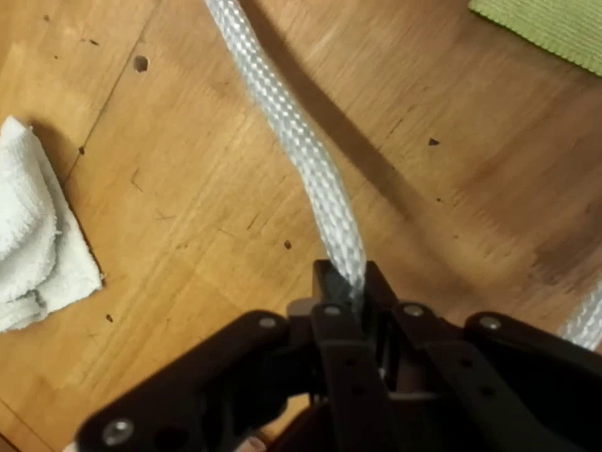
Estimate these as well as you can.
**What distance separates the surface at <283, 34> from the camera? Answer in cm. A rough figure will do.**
24

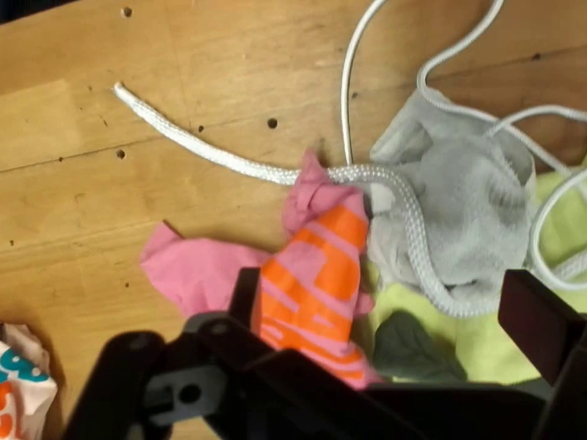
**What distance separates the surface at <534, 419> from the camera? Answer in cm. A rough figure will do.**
9

